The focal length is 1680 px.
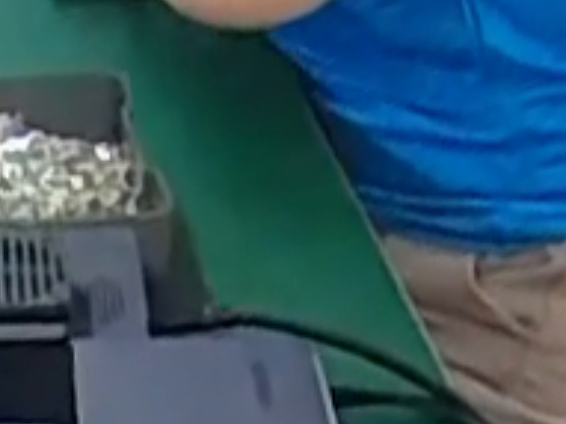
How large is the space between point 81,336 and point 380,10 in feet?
1.031

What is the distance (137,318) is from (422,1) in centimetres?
28.2

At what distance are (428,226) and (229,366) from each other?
31.9 cm

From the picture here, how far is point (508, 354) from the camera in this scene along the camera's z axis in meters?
0.804

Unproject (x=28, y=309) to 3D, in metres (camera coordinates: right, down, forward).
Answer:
(-0.076, 0.029, 0.502)

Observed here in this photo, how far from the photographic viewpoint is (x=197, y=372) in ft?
1.613

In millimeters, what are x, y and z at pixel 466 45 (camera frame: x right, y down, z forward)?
(83, -75, 763)

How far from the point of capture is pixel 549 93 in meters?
0.778

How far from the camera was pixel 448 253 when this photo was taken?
79.5 cm

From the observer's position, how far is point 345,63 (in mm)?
805

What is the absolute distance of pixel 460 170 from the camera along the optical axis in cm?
79.4

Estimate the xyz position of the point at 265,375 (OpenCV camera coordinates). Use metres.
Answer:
(-0.005, 0.048, 0.492)

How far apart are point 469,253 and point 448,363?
2.32 inches

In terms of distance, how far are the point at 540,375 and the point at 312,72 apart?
0.184m

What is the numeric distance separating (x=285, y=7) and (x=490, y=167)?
0.154 m

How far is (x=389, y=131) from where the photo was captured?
31.75 inches

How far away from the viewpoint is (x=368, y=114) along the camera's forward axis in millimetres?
809

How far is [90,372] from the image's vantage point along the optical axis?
482 millimetres
